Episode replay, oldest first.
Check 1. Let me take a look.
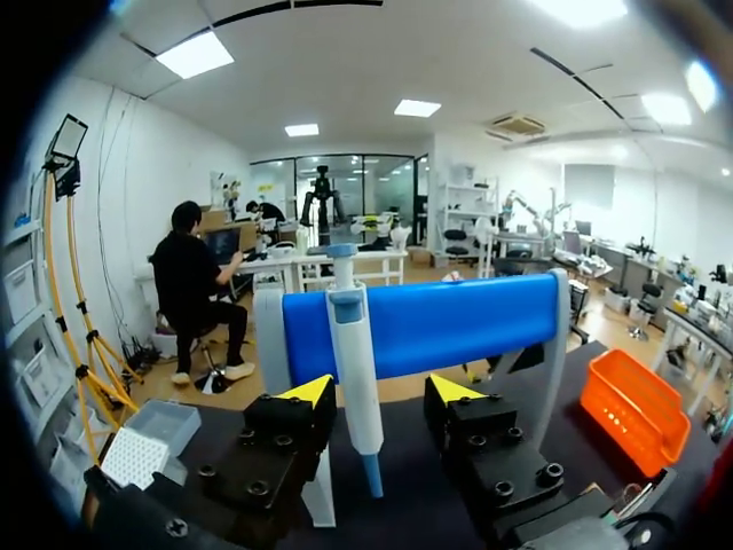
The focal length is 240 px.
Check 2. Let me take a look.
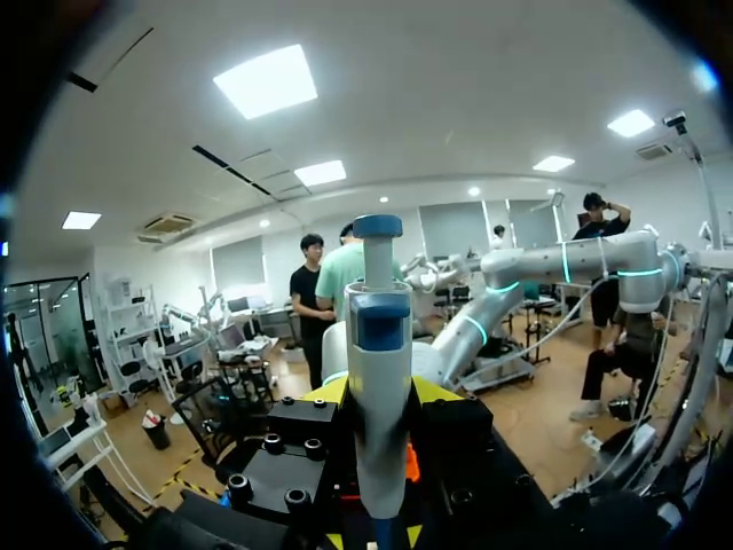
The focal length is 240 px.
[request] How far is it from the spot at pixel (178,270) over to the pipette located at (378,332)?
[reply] 6.07 meters.
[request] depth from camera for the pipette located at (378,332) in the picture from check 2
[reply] 0.09 meters.
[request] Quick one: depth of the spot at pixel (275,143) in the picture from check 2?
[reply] 1.89 meters.
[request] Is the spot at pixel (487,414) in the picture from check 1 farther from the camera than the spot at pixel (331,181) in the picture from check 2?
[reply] No.
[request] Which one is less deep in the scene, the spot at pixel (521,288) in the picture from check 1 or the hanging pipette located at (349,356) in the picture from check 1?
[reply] The hanging pipette located at (349,356) in the picture from check 1.
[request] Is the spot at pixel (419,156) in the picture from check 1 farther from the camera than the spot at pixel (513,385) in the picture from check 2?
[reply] Yes.
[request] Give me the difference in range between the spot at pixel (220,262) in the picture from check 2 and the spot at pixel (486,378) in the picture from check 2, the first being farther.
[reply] 3.27 meters.
